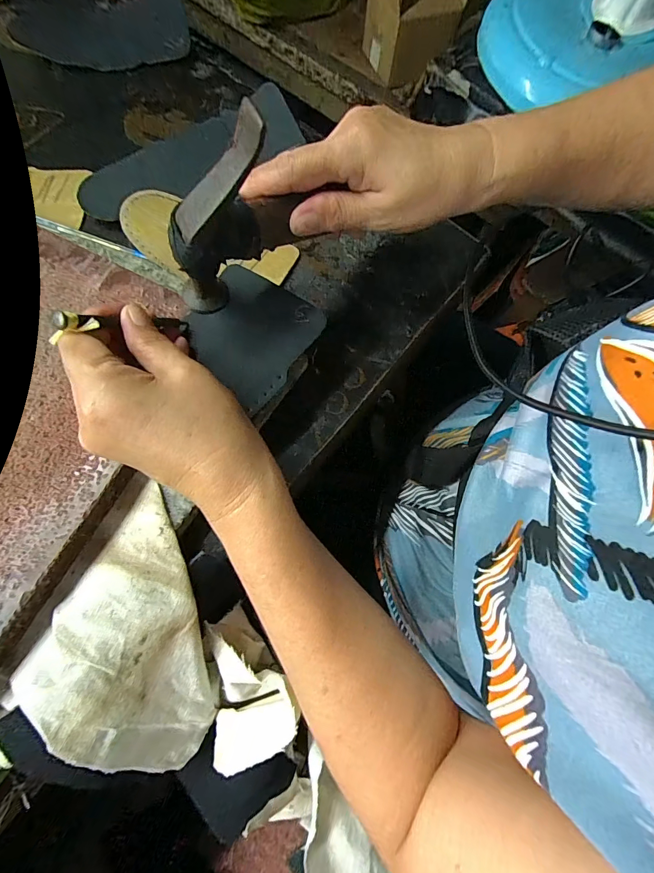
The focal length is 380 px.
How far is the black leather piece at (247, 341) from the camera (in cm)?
25.8
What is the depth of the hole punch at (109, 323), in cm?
21.5
